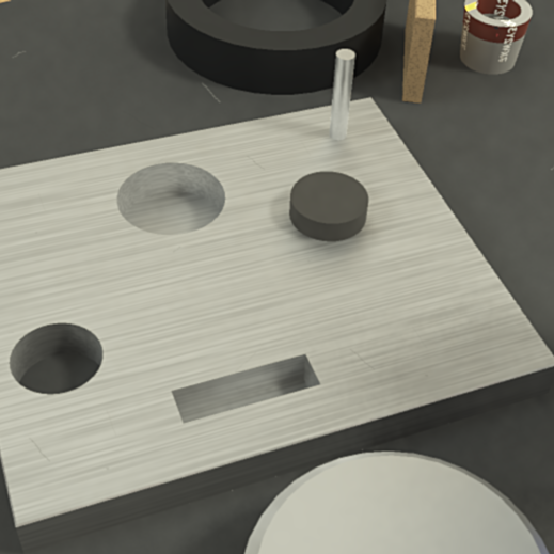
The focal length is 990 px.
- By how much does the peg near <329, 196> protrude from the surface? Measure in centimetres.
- Approximately 1cm.
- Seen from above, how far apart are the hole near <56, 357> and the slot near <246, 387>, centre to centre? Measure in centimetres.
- Approximately 6cm.
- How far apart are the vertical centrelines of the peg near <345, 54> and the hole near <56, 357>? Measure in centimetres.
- Approximately 15cm.
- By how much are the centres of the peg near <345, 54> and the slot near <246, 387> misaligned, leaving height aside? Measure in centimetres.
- Approximately 14cm.
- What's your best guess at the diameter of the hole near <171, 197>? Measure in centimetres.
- Approximately 4cm.
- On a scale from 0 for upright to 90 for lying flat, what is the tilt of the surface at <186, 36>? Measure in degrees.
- Approximately 0°.
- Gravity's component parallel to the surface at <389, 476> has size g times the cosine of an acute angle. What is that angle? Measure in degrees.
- Approximately 90°.
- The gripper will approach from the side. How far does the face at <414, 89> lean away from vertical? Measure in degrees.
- Approximately 0°.
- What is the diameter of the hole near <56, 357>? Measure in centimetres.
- Approximately 3cm.
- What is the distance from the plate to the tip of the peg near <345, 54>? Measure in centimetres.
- Approximately 4cm.
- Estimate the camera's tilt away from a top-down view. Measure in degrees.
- Approximately 44°.
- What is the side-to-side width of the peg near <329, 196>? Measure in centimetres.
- Approximately 3cm.
